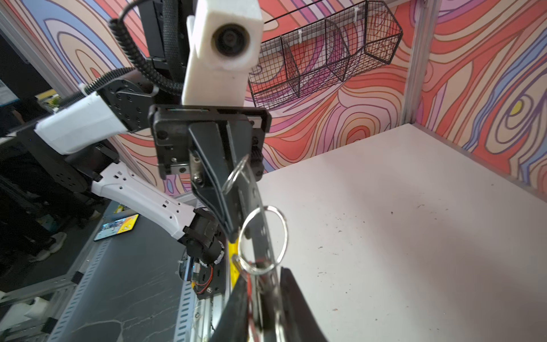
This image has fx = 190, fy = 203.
**the depth at the red-tagged key at (249, 291)?
A: 80 millimetres
B: 162 millimetres
C: 40 millimetres**
A

**the depth at the spot at (169, 323)?
A: 858 millimetres
B: 432 millimetres
C: 218 millimetres
D: 1704 millimetres**
B

**the depth at the spot at (412, 303)?
A: 658 millimetres
B: 346 millimetres**
B

**the depth at the spot at (56, 138)?
A: 286 millimetres
B: 138 millimetres**
A

**the depth at the spot at (277, 45)?
A: 88 millimetres
B: 159 millimetres
C: 525 millimetres
D: 289 millimetres**
C

**the depth at the spot at (351, 185)?
A: 579 millimetres
B: 266 millimetres**
A

**I'm trying to tell which is farther from the camera, the spot at (250, 131) or the spot at (147, 287).
A: the spot at (147, 287)
B: the spot at (250, 131)**
A

**Judging from the image, how far is the red-tagged key at (249, 291) from the spot at (169, 323)?
A: 131 millimetres
B: 491 millimetres
C: 254 millimetres**
B

